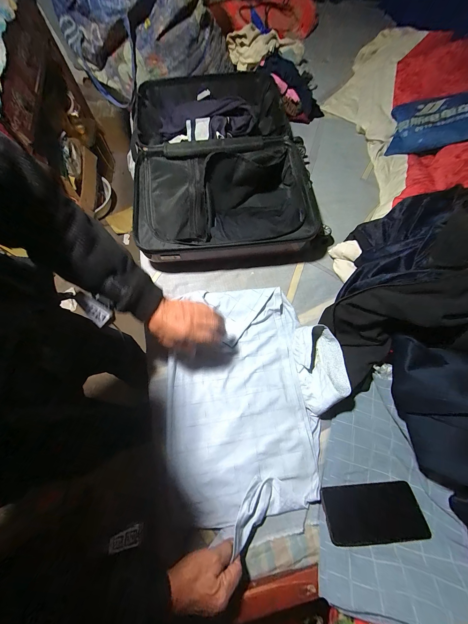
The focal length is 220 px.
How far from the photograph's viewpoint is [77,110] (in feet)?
4.902

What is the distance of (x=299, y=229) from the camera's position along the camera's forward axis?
593mm

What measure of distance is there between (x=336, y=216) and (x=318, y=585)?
3.041 ft

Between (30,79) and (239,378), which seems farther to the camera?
(30,79)

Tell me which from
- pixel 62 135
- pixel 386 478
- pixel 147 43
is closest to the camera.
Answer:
pixel 386 478

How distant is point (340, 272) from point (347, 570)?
0.609 metres

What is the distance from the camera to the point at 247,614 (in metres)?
0.363

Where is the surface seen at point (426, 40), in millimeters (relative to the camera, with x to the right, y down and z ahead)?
(678, -956, 784)

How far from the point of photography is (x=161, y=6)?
67.9cm

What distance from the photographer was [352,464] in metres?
0.437

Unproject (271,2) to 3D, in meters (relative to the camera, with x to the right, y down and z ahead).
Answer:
(0.174, -1.450, 1.042)

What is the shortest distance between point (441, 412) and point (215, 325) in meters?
0.403

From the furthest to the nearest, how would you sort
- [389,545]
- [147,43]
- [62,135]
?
[62,135]
[147,43]
[389,545]

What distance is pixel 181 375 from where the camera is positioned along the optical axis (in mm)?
519

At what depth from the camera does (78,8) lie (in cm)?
68.3

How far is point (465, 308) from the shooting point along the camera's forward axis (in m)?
0.366

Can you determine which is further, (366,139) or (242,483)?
(366,139)

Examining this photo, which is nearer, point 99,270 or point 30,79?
point 99,270

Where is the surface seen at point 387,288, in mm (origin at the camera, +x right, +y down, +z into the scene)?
(302, -47, 439)

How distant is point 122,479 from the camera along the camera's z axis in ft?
1.500

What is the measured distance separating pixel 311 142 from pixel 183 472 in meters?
1.229

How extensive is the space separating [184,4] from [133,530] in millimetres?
1314

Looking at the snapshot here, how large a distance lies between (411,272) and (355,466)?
391 mm
